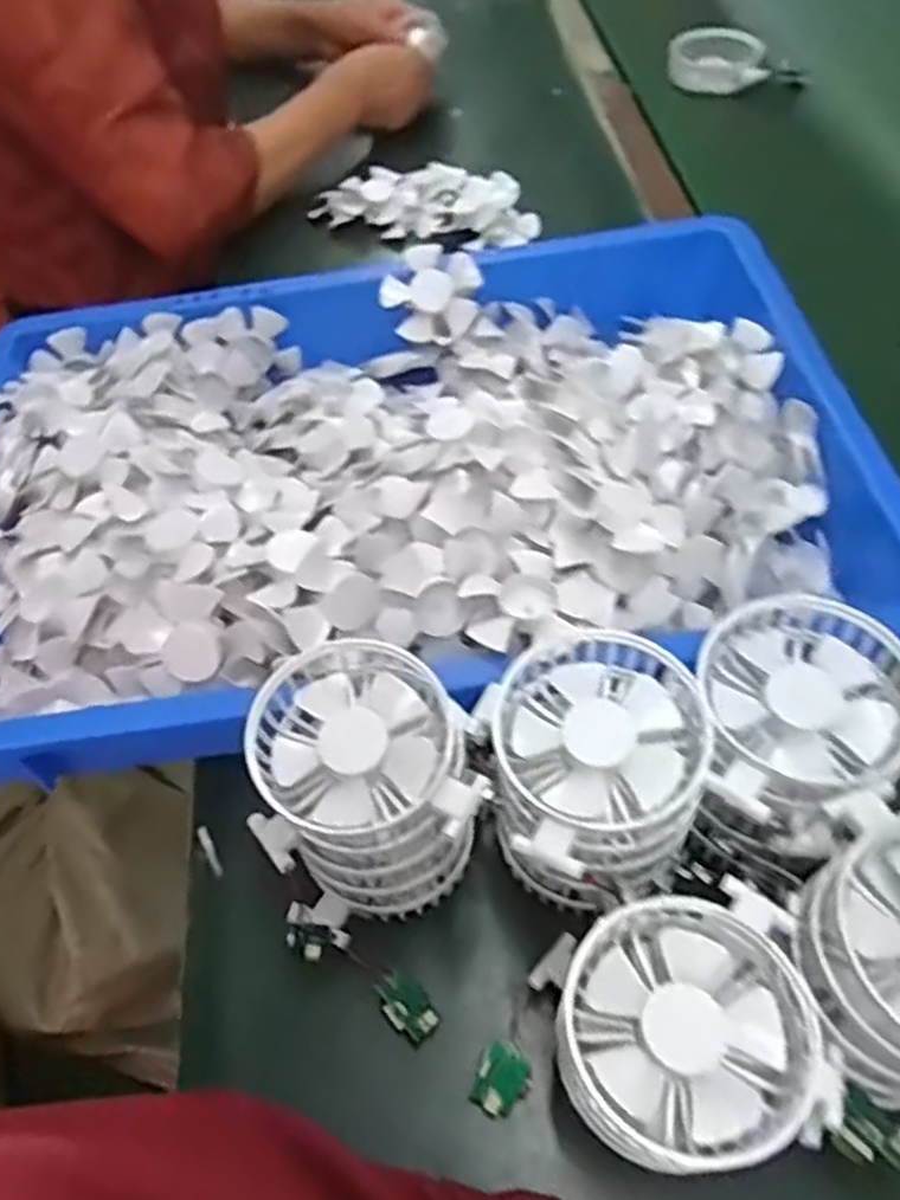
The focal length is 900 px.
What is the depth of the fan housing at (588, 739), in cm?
39.5
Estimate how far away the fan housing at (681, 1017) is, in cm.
34.8
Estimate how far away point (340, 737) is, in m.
0.39
